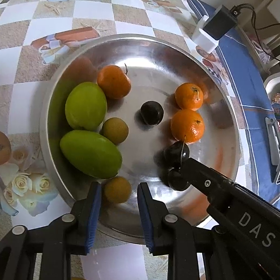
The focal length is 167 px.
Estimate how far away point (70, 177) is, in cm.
13.7
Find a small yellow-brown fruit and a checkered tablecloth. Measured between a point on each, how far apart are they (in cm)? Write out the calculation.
Small yellow-brown fruit: pixel (117, 190), depth ~ 14.2 cm
Checkered tablecloth: pixel (5, 32), depth ~ 16.8 cm
Offset in the image plane ~ 26.7 cm
Depth offset = 16.8 - 14.2 = 2.6 cm
Straight-line distance = sqrt(offset in the image plane**2 + depth offset**2) = sqrt(26.7**2 + 2.6**2) = 26.8 cm
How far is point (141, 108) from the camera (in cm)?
17.9
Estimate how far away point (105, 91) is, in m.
0.163
